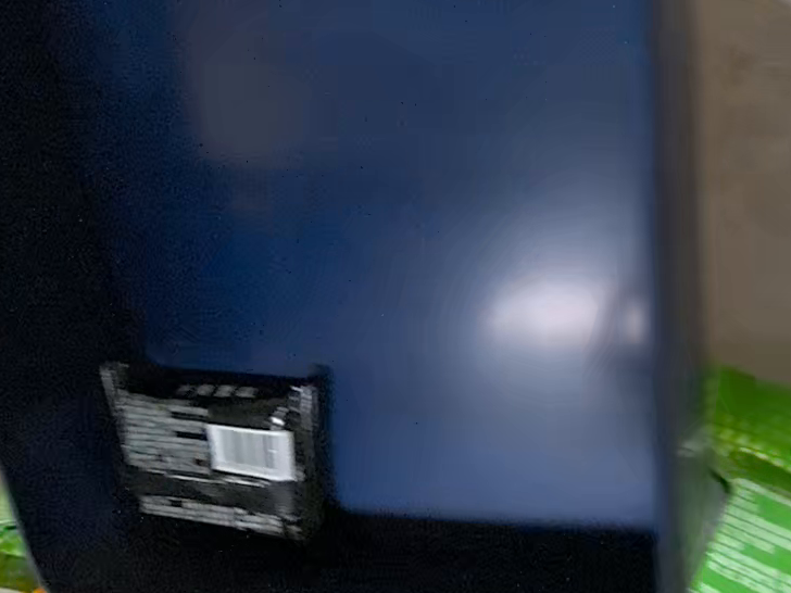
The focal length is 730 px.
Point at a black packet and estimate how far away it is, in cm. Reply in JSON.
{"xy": [215, 433], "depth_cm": 24.0}
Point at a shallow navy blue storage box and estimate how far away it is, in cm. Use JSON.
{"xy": [266, 16], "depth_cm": 20.3}
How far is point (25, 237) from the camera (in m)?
0.23
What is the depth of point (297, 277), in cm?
22.6
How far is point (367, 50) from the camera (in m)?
0.20
